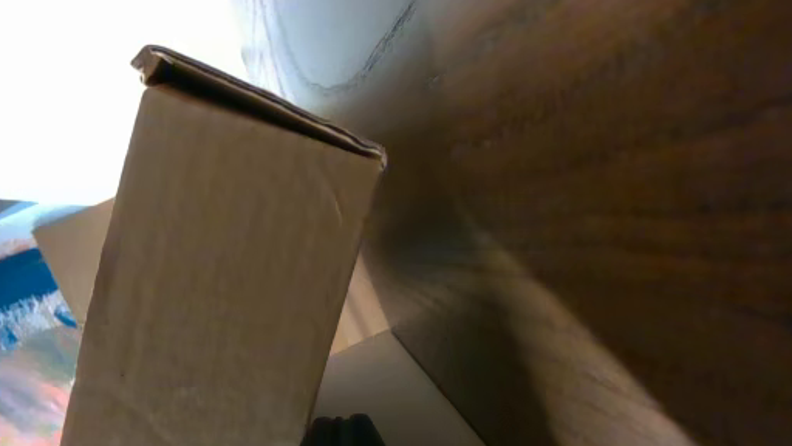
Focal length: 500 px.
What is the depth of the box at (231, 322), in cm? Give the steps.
Real size ≈ 3.7 cm
Opposite edges: (92, 295), (329, 342)
Size in pixels = √((329 − 92)² + (342 − 295)²) = 242 px
Depth = focal length × real size / size in pixels = 500 × 3.7 / 242 = 7.6 cm
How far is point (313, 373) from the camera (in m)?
0.083
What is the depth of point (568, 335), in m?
0.076
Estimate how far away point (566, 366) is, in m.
0.080
